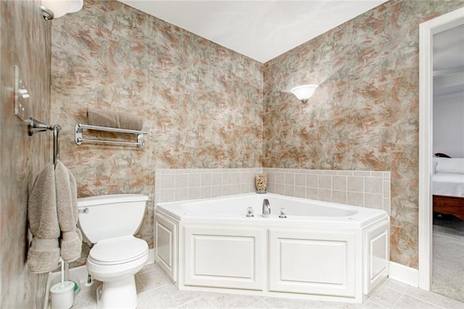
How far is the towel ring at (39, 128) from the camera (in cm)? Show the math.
Edges: (29, 117), (55, 167)
Real size ≈ 23.1 cm
Size in the image = √((55 - 29)² + (167 - 117)²) = 56 px
Focal length ≈ 230 px
Distance from the camera = focal length × real size / size in the image = 230 × 23.1 / 56 = 94.9 cm
